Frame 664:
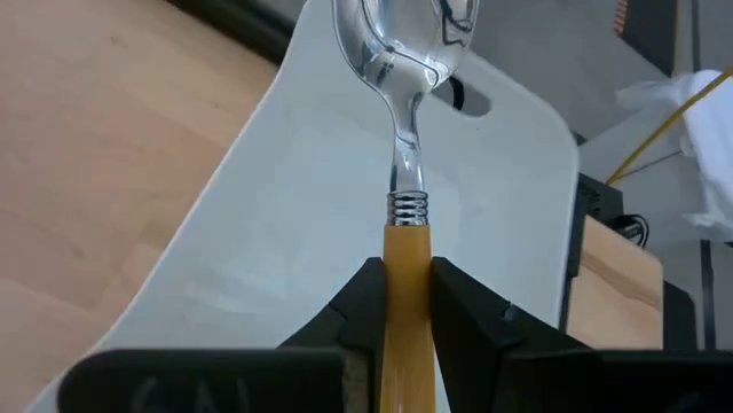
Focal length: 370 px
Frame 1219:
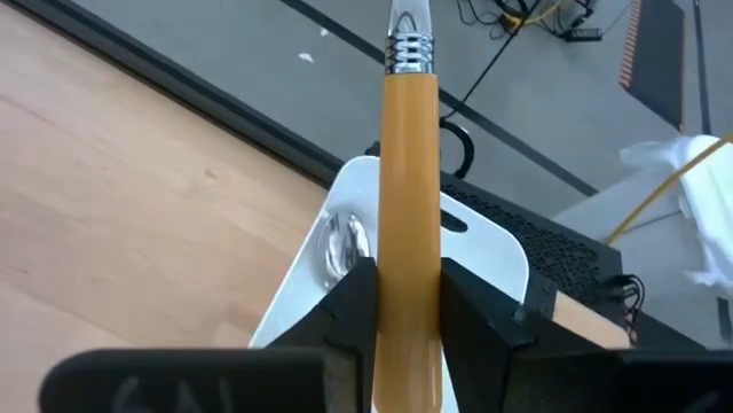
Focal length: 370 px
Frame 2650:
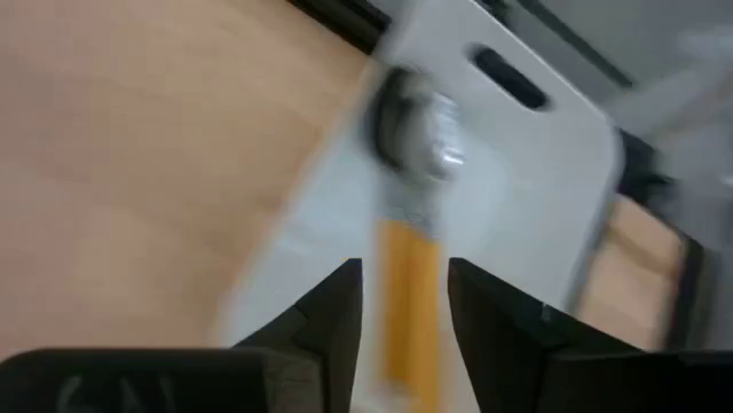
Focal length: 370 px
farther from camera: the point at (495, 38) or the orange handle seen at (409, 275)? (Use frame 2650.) orange handle seen at (409, 275)
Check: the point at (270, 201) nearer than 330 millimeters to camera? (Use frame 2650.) yes
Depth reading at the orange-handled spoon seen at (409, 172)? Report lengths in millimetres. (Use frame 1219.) 90
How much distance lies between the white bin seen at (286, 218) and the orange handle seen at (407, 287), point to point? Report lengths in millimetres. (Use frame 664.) 111
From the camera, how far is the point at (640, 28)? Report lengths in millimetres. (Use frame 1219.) 2775
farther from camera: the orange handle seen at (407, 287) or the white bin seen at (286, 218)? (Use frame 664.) white bin
